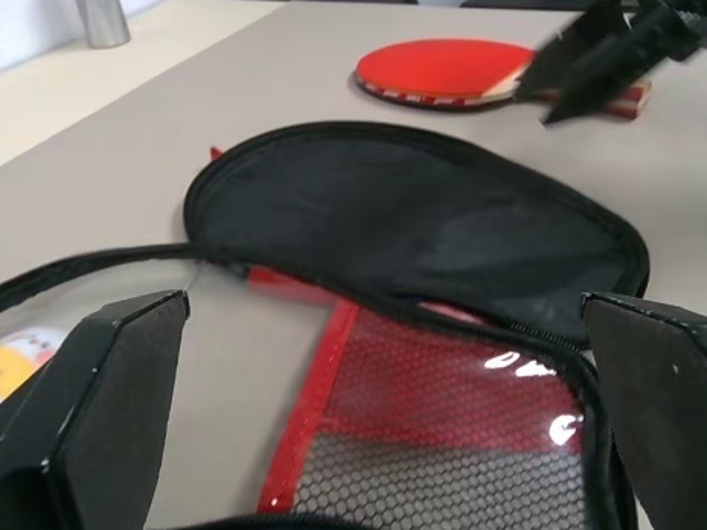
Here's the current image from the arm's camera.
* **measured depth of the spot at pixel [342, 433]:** 9 inches
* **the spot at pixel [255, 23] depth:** 30 inches
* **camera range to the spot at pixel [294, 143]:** 17 inches
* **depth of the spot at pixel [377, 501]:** 8 inches
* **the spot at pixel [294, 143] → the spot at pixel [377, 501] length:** 12 inches
